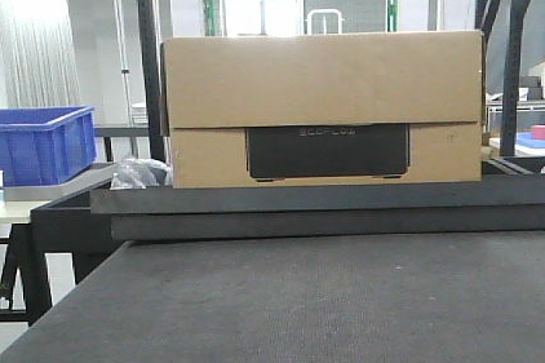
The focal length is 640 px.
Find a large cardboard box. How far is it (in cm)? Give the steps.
Position in the image: (329, 107)
Edges: (168, 113), (481, 105)
Size in the image = √((481 − 168)² + (113 − 105)²) = 313 px
Physical size ≈ 49.8 cm
Distance = focal length × physical size ÷ size in the image = 640 × 49.8 ÷ 313 = 101.8 cm
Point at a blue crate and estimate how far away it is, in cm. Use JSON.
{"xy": [45, 145], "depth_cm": 159.4}
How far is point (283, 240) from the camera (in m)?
0.912
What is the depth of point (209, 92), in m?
1.013
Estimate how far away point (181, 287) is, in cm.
75.2
